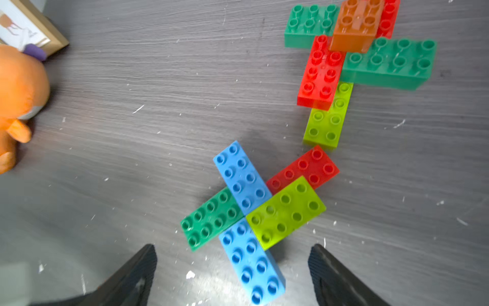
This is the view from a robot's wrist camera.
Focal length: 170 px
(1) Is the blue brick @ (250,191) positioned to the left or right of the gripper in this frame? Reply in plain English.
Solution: To bring the tool in line with the blue brick @ (250,191), nudge it right.
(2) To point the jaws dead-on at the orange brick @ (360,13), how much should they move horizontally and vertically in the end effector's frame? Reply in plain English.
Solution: Lining the jaws up with the orange brick @ (360,13) requires a translation of 10.5cm right and 12.3cm up.
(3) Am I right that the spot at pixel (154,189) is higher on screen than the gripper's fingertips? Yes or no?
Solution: Yes.
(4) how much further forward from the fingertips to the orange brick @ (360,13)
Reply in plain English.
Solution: In the gripper's forward direction, the gap from the tips to the orange brick @ (360,13) measures 11.8cm.
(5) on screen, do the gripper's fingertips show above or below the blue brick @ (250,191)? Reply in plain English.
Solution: In the picture, the gripper's fingertips are below the blue brick @ (250,191).
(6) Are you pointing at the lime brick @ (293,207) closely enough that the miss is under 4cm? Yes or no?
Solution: no
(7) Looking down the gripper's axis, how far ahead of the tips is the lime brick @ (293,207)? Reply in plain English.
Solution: In the pointing direction, the distance still to close between the jaws and the lime brick @ (293,207) is 5.2cm.
